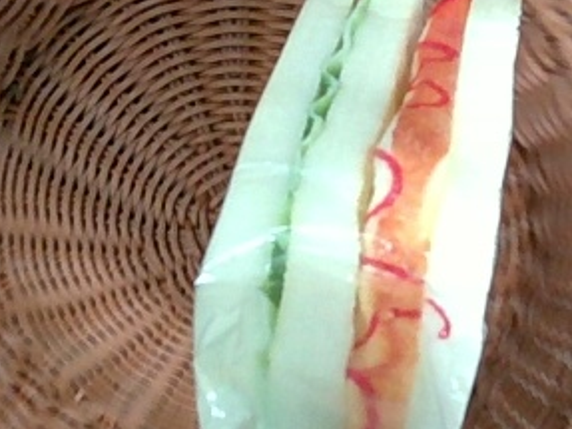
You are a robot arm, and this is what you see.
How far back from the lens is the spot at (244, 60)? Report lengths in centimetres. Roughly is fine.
29 cm.
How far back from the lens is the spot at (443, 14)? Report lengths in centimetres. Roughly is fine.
14 cm.
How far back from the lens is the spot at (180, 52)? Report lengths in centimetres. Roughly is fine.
30 cm.
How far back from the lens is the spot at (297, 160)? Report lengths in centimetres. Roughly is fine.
13 cm.
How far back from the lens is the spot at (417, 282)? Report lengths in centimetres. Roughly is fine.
12 cm.
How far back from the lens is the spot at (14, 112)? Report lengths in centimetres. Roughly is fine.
31 cm.
